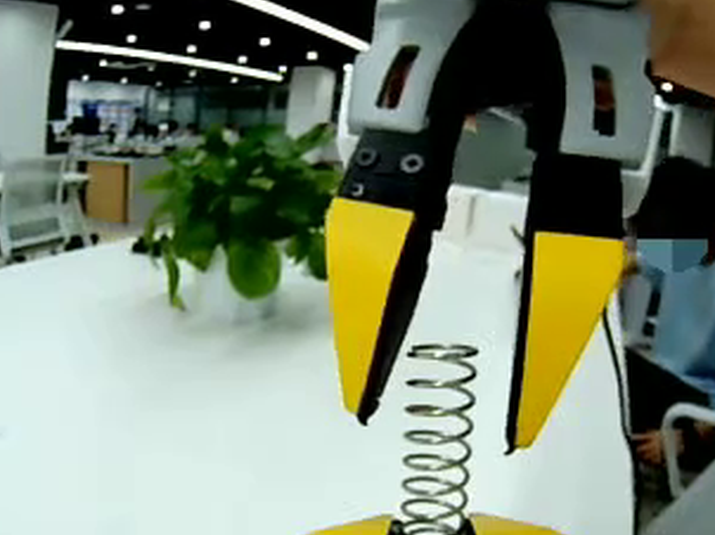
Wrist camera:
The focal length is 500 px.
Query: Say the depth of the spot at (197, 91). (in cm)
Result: 598.1 centimetres
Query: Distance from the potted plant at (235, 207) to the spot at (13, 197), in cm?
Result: 263.4 centimetres
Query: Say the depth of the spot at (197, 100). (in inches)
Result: 236.2 inches
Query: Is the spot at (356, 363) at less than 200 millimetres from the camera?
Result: yes
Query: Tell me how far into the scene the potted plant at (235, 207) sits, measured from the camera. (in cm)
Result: 61.9 centimetres
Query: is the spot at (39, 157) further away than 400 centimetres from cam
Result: no
